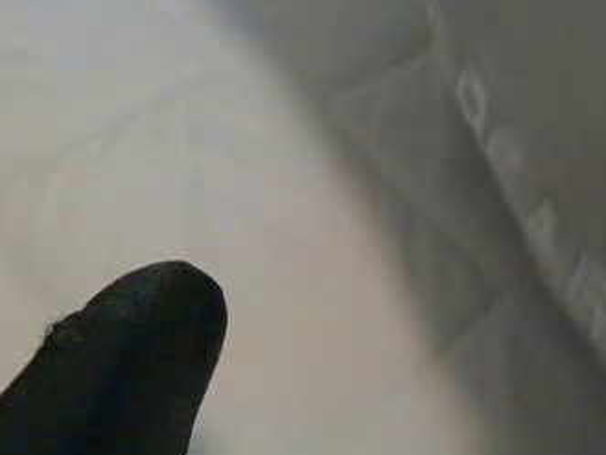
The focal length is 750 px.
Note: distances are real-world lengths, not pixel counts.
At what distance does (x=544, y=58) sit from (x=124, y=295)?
0.297ft

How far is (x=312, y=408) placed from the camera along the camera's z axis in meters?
0.205

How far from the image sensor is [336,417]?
204 millimetres

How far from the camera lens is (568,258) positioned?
15.4 centimetres

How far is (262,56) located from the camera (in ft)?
0.908

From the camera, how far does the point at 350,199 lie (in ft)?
0.800

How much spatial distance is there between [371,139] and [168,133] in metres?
0.067

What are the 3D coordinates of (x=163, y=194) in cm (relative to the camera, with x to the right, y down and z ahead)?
(-4.3, -1.0, 24.1)

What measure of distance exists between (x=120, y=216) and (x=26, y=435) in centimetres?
17.4

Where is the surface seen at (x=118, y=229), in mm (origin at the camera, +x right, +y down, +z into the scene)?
(-55, 1, 233)

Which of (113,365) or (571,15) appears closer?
(113,365)

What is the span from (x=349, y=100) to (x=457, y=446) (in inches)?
5.00

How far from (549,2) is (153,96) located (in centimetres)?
16.3

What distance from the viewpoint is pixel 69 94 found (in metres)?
0.262

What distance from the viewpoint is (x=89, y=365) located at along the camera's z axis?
7.4 centimetres

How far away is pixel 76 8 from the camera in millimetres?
285

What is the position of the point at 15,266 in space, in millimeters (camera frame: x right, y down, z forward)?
(-82, 11, 225)

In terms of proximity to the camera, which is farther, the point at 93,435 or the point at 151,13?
the point at 151,13

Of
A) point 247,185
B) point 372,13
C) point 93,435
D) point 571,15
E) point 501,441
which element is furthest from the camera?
point 372,13

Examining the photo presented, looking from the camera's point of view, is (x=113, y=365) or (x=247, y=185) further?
(x=247, y=185)

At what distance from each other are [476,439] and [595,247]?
84mm

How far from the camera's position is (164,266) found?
102mm

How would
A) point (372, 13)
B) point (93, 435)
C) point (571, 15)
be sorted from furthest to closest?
point (372, 13) > point (571, 15) > point (93, 435)
